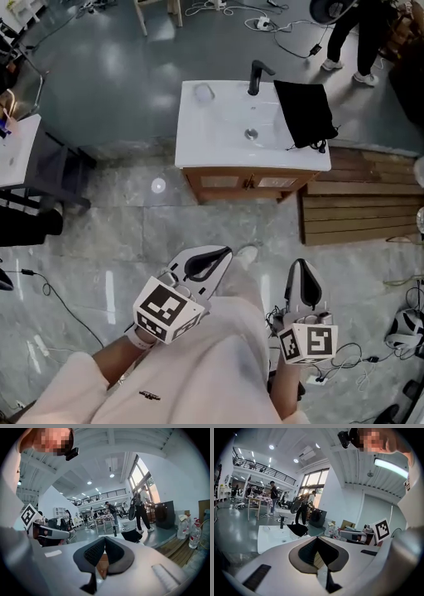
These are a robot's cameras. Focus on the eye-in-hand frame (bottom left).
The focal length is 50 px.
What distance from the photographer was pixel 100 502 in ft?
21.082

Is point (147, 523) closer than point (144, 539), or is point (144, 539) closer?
point (144, 539)

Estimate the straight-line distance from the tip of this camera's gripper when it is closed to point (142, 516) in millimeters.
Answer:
1680

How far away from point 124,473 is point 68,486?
709.9cm

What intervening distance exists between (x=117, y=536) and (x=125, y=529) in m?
1.499

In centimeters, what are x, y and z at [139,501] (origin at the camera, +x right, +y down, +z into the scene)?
(102.0, -30.6, 127.3)

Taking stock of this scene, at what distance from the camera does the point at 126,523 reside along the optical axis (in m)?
2.745

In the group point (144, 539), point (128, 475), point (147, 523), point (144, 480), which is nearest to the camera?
point (144, 539)

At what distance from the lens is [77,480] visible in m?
4.946

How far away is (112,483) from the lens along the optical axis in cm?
623.0

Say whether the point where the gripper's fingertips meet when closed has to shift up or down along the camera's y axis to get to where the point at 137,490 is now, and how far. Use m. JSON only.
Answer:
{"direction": "up", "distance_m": 2.058}

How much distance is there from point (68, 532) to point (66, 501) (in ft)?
16.600

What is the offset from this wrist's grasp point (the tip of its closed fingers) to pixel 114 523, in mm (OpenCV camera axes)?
(581, 624, 2776)

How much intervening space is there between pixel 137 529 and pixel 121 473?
5.976 m

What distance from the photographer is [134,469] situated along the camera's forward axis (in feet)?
10.709

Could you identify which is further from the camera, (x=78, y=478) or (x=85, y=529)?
(x=78, y=478)

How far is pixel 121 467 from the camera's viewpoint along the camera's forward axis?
403.0 cm

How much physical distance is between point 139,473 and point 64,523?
5.648m

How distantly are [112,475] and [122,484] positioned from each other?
217.5 centimetres

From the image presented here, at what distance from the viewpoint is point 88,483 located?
17.666ft

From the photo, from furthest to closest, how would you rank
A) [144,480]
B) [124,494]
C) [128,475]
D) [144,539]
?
[124,494] → [128,475] → [144,480] → [144,539]

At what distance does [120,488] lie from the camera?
6449mm

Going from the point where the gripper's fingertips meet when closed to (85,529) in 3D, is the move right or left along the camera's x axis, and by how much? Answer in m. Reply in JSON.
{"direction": "left", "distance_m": 1.344}

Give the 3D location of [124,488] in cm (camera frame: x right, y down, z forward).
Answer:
(267.1, -313.6, 618.6)

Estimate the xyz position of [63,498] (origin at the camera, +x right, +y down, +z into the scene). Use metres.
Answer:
(-3.583, -1.129, 3.497)

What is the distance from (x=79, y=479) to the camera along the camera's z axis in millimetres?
4835
